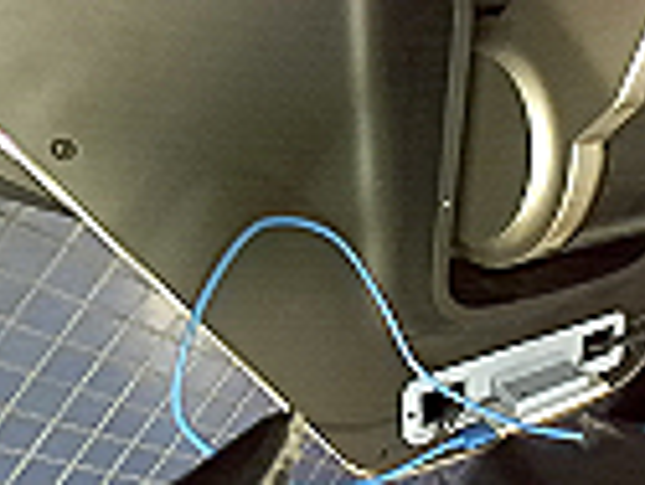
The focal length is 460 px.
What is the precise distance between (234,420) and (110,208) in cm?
54.5

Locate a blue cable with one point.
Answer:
(291, 224)

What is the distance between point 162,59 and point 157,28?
0.041 ft

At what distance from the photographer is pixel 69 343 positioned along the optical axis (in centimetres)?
55.0

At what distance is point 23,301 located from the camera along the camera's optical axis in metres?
0.515

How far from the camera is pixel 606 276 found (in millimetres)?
319

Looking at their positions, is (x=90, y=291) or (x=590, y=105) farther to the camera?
(x=90, y=291)

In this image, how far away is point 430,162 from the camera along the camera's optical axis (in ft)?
0.775

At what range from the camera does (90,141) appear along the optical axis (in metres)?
0.205

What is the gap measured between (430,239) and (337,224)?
52 mm

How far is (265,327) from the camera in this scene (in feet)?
0.845

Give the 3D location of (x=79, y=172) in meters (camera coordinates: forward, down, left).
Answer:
(0.206, -0.030, 0.104)

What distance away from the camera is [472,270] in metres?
0.318

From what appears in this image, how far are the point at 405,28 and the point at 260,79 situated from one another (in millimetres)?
74

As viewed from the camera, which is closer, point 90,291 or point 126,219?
point 126,219

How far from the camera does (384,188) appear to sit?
25.5cm

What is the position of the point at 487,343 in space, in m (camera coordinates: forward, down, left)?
(0.326, 0.073, -0.119)

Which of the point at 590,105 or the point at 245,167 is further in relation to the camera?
the point at 245,167
